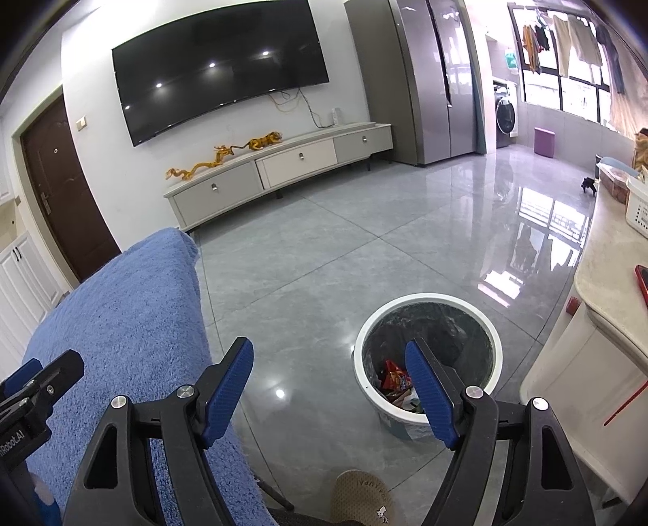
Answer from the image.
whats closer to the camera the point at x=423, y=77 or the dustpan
No dustpan in this image
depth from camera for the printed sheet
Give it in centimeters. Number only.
Not visible
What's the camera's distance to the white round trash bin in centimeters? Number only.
44.2
